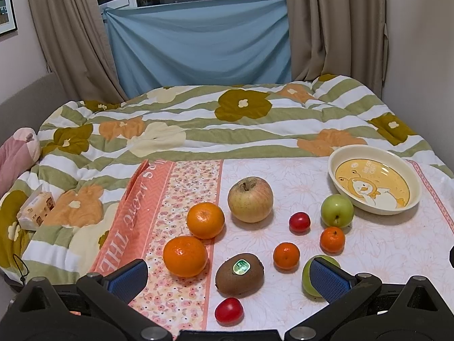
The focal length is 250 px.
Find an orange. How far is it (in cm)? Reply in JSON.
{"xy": [184, 253], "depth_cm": 32.6}
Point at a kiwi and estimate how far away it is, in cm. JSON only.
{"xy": [241, 274], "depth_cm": 30.5}
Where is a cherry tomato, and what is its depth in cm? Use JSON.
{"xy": [229, 311], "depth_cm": 28.5}
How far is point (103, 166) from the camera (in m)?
0.937
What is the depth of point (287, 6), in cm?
106.7
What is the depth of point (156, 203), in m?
0.468
